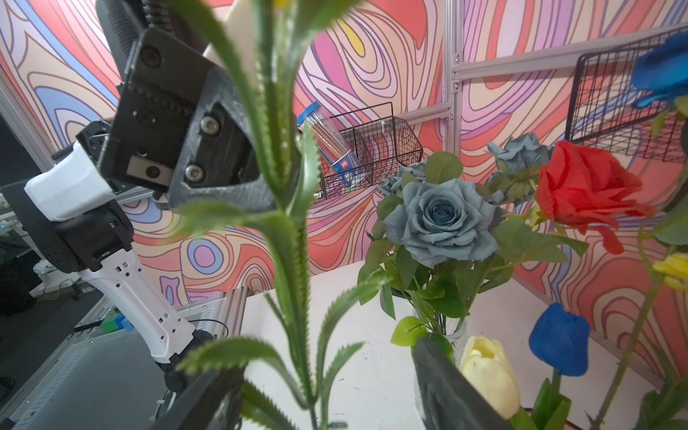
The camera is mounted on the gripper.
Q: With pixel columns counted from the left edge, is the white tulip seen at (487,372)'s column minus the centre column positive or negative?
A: positive
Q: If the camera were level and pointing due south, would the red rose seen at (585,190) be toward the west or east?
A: west
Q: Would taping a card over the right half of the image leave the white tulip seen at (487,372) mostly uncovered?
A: no
